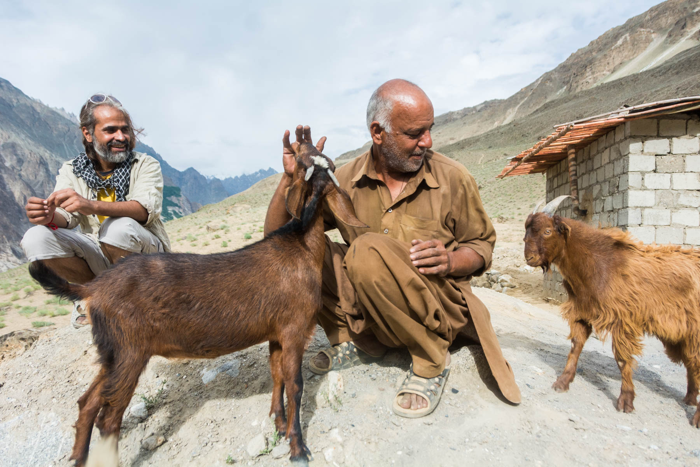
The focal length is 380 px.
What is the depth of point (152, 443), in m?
2.391
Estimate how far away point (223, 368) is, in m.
3.213
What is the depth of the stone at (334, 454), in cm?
224.8
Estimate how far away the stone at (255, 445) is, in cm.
227.0
